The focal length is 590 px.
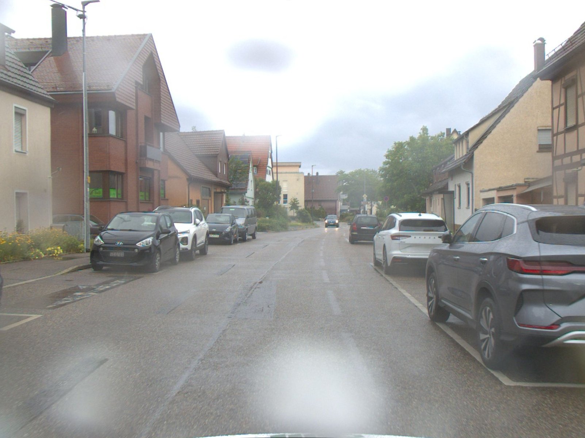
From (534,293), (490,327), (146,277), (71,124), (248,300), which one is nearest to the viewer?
(534,293)

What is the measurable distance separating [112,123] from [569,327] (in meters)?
31.5

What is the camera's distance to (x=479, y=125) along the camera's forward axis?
32963 mm

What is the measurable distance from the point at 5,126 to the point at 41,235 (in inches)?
144

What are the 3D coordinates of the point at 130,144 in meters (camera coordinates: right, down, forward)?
(-8.60, -3.79, 31.27)

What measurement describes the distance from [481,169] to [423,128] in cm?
3037

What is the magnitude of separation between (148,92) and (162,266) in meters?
22.0

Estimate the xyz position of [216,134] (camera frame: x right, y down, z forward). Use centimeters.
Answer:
(-713, -762, 5531)

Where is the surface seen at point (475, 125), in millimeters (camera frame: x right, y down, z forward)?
(10312, -5037, 33327)

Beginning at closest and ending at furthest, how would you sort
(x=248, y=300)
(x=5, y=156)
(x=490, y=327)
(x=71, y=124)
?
(x=490, y=327), (x=248, y=300), (x=5, y=156), (x=71, y=124)

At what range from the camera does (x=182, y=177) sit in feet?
140

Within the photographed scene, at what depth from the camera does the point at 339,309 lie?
10.00 metres

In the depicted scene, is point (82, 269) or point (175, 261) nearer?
point (82, 269)

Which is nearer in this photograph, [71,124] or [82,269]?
[82,269]

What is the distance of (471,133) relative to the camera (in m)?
33.1

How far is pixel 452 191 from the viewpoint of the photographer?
124 feet

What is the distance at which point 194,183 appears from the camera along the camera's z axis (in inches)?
1761

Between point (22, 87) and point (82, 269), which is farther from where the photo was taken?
point (22, 87)

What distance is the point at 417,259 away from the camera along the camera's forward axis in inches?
594

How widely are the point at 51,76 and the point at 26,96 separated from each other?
1010cm

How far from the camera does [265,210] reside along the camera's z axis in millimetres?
75714

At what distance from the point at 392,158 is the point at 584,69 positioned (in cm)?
4193

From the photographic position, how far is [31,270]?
14318 mm
